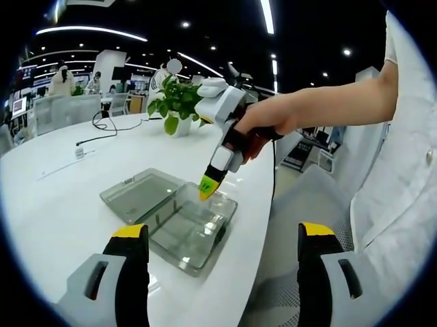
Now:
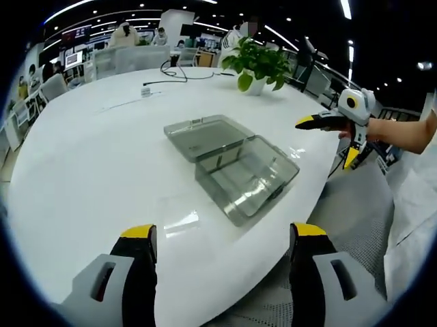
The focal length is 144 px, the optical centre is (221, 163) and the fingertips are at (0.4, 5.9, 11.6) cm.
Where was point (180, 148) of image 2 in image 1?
[119, 214]
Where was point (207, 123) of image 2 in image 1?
[139, 181]
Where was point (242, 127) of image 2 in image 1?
[172, 177]
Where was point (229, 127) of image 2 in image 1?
[161, 180]
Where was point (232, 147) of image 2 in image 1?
[166, 201]
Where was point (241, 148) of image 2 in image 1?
[175, 200]
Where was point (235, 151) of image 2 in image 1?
[170, 204]
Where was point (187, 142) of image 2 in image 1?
[124, 206]
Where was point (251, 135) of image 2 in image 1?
[182, 184]
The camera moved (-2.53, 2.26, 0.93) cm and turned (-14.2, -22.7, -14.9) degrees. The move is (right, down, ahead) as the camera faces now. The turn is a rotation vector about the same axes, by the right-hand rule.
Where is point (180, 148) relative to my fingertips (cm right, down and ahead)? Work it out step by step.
In image 1: (119, 214)
Lens distortion: too large to triangulate
Estimated depth ≈ 24.2 cm
Right of the camera ≈ -7.1 cm
Down from the camera ≈ -2.6 cm
Offset = (right, down, depth) - fingertips = (-7.1, -2.6, 24.2) - (0.4, 5.9, 11.6) = (-7.5, -8.5, 12.6) cm
Would the fingertips close on that exact spot? no
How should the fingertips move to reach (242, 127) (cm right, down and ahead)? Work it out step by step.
In image 1: (172, 177)
Lens distortion: small
With the camera's turn undone = (172, 177) rotated by (14.2, 22.7, 14.9) degrees = (233, 136)
Shift in x = 233 - 242 = -9 px, too small to triangulate
Estimated depth ≈ 32.7 cm
Right of the camera ≈ 4.9 cm
Down from the camera ≈ -8.4 cm
Offset = (right, down, depth) - fingertips = (4.9, -8.4, 32.7) - (0.4, 5.9, 11.6) = (4.5, -14.3, 21.1) cm
Would the fingertips close on that exact spot? no
